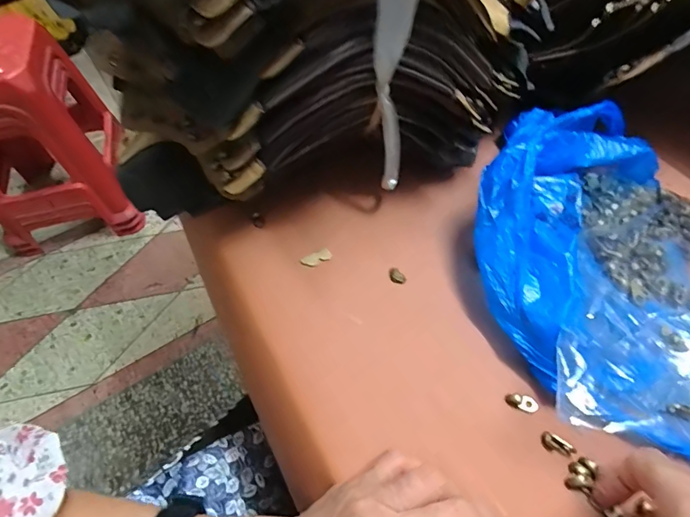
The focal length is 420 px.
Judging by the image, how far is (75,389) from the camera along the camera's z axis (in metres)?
1.071

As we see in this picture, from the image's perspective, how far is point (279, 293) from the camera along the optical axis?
1.069 ft

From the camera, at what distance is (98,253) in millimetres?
1333

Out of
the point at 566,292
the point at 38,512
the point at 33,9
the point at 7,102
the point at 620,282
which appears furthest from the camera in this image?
the point at 33,9

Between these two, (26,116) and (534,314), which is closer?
(534,314)

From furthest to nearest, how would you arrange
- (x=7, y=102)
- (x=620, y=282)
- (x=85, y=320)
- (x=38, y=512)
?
(x=85, y=320), (x=7, y=102), (x=620, y=282), (x=38, y=512)

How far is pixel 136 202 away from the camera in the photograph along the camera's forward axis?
0.358 m

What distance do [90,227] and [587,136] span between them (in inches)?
61.61

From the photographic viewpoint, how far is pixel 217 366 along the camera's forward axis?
1.088m

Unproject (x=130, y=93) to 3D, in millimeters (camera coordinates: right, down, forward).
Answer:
(-160, -122, 298)

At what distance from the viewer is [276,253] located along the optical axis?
333 mm

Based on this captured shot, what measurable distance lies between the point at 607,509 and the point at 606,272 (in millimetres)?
159

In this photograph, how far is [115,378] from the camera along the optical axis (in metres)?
1.077

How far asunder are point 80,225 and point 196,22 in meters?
1.486

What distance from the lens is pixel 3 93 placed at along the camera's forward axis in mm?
934

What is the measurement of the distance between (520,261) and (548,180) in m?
0.070

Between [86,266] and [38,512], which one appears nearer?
[38,512]

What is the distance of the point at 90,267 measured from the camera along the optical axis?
1.296m

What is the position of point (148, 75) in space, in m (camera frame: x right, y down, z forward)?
(-0.138, -0.128, 0.282)

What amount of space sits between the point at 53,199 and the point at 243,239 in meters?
1.186

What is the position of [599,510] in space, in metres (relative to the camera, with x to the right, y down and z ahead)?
(0.144, 0.144, 0.248)

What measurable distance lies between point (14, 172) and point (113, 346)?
875 mm

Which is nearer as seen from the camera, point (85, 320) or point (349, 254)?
point (349, 254)
